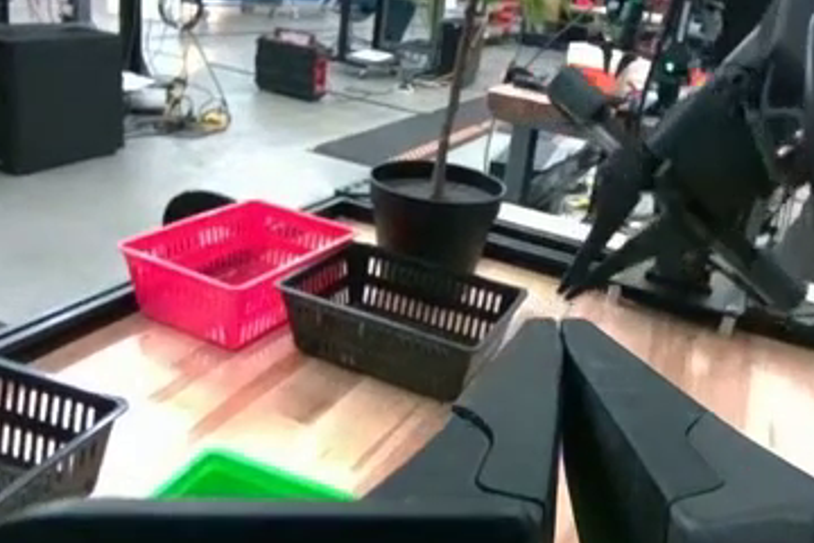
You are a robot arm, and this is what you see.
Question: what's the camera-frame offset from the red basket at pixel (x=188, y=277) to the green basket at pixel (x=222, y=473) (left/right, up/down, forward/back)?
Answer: Right: 9.7 cm, down: 7.5 cm, back: 19.0 cm

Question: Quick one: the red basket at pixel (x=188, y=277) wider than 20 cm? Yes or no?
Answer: No

